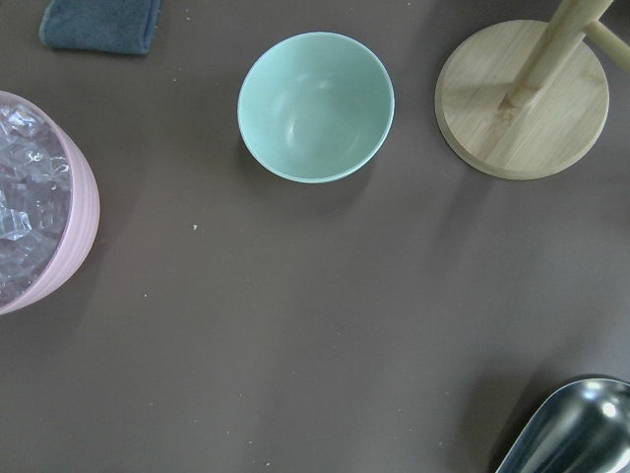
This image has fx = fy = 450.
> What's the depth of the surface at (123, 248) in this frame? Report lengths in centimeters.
45.1 centimeters
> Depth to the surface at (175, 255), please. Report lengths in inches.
17.5 inches
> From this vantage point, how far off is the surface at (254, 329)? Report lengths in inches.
16.7 inches
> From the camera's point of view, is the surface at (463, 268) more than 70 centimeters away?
no
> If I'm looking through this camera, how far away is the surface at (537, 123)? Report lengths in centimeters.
40.5 centimeters
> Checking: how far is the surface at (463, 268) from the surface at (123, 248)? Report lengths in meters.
0.326 meters
